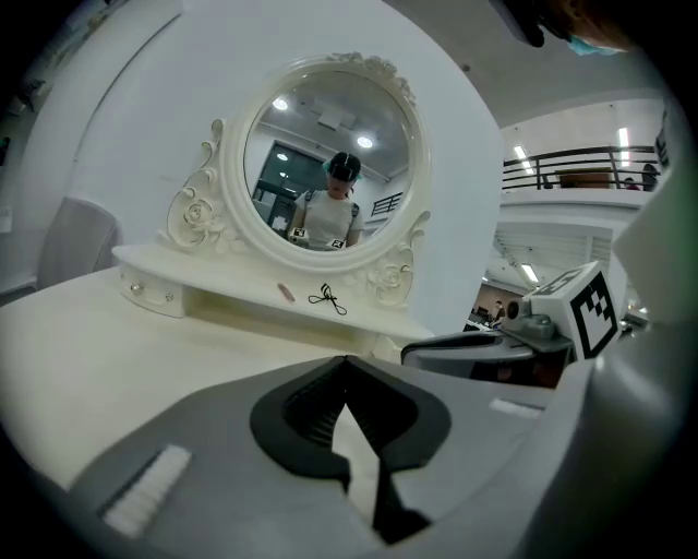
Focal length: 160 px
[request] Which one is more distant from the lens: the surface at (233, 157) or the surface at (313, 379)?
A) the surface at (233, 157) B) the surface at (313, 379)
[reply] A)
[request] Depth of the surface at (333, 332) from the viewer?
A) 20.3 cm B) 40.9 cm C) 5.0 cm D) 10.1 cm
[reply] B)
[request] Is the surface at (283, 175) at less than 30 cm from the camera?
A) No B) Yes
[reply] A)
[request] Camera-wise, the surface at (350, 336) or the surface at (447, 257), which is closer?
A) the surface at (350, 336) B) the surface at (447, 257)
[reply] A)
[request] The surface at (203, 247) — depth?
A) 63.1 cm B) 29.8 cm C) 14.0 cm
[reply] B)
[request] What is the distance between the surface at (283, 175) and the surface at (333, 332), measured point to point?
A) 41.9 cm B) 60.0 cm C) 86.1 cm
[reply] A)
